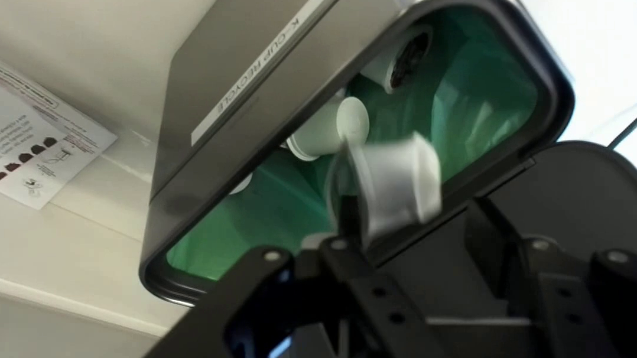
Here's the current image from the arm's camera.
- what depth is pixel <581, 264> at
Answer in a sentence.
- Along the camera's viewing axis, pixel <581, 264> is 12.3 centimeters out.
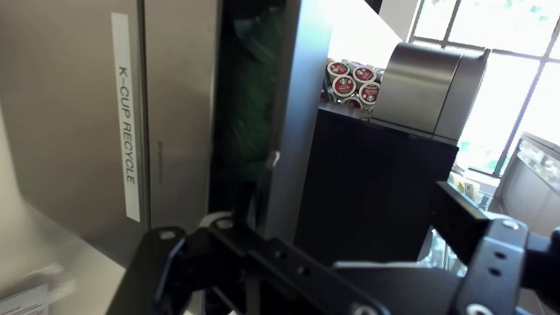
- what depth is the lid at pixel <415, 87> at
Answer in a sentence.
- Along the camera's viewing axis, the lid at pixel <415, 87> is 44.9 centimeters out.
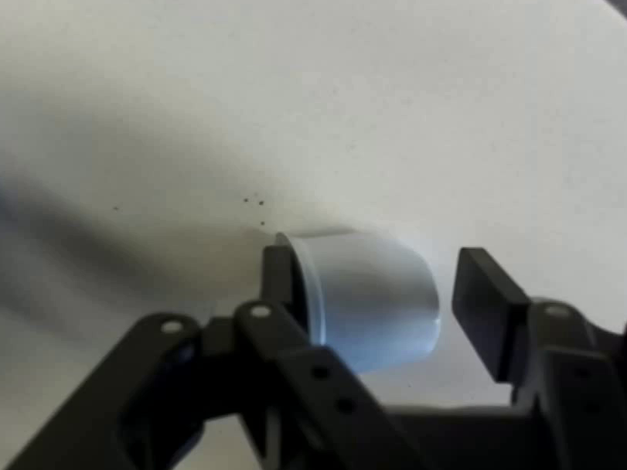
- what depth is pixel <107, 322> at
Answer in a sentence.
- Along the camera's viewing axis, pixel <107, 322> is 19.6 centimeters out.
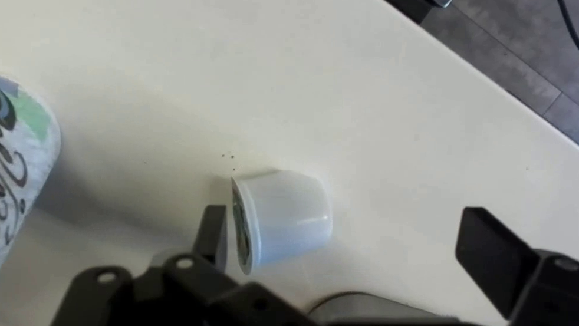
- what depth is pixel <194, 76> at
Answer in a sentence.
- Along the camera's viewing axis, pixel <194, 76> is 21.5 centimeters out.
